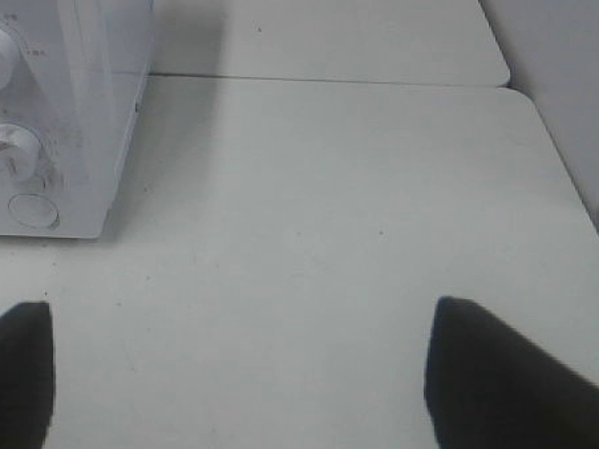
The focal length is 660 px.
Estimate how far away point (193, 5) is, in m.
0.817
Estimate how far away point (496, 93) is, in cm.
69.5
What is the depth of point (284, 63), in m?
0.727
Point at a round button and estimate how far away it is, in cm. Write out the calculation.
Position in the image: (32, 210)
Opposite edges: (9, 211), (57, 211)
Size in pixels = 57 - 9 = 48 px
Physical size ≈ 3.6 cm
Distance = focal length × physical size / size in pixels = 660 × 3.6 / 48 = 49.5 cm
